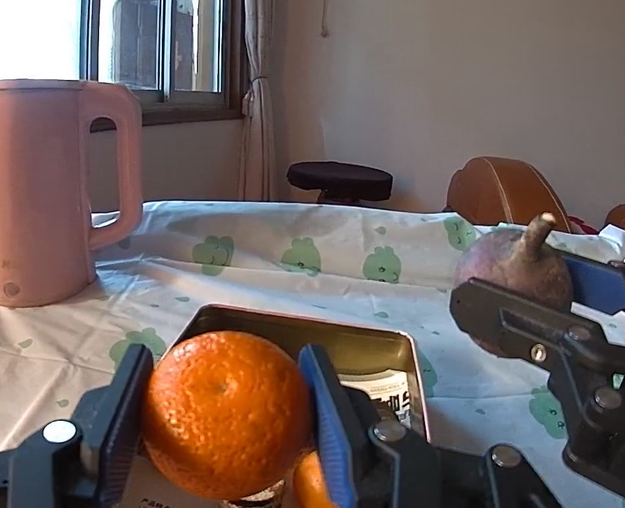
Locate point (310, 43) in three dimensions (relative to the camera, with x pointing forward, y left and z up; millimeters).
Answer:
(2421, -40, 1377)

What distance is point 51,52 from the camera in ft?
3.42

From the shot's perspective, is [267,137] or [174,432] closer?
[174,432]

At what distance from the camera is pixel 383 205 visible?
263.8 cm

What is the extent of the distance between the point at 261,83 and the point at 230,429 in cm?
243.3

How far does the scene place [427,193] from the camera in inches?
100.86

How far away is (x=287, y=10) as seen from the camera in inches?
93.10

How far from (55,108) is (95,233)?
137 millimetres

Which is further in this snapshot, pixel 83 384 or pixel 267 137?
pixel 267 137

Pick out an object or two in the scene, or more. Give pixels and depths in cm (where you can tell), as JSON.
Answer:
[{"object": "tablecloth", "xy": [78, 322], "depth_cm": 30.2}, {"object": "tin box", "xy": [409, 362]}, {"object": "small tangerine", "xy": [313, 487], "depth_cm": 16.9}, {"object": "black stool", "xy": [339, 181], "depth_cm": 212.3}, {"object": "pink electric kettle", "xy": [45, 190], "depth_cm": 30.1}]

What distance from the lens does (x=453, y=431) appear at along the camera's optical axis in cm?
24.3

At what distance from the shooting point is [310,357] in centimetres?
11.2

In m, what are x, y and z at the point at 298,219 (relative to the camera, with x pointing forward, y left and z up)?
(0.473, 0.016, 0.040)

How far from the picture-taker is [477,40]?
7.089ft

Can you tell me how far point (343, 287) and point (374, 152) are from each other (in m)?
2.29

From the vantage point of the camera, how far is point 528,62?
211.7 cm

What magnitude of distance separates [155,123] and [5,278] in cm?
146.2

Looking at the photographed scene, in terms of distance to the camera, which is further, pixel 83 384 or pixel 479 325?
pixel 83 384
